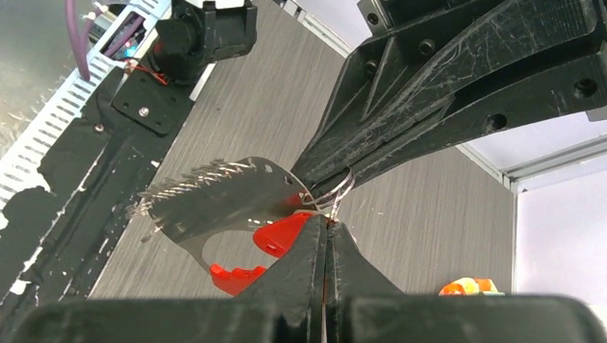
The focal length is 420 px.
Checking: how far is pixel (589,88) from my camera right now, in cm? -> around 14.3 centimeters
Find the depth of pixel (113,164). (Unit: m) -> around 0.472 meters
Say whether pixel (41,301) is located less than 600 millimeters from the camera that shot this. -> yes
